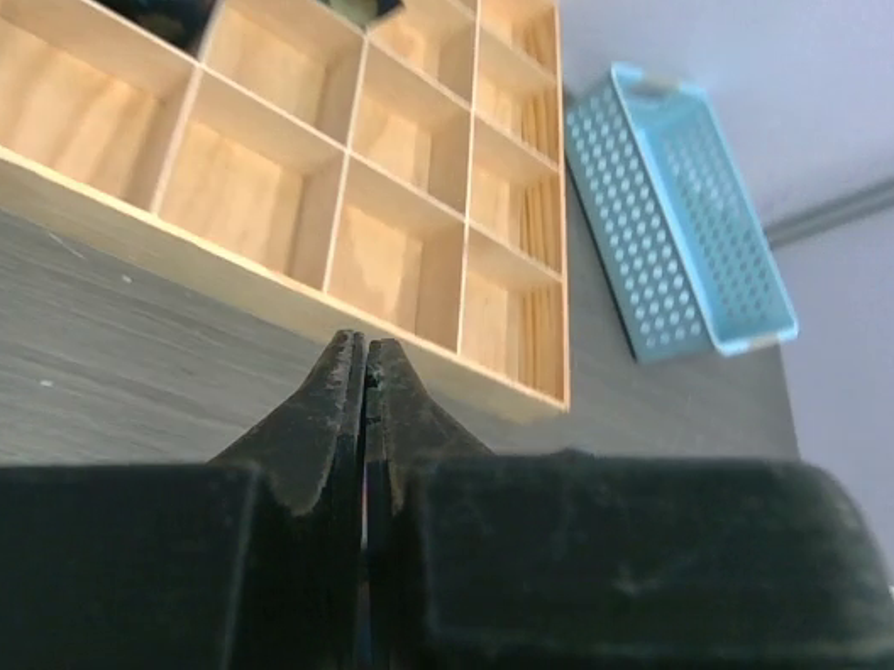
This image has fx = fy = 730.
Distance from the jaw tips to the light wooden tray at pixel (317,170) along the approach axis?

28.8 centimetres in the pointing direction.

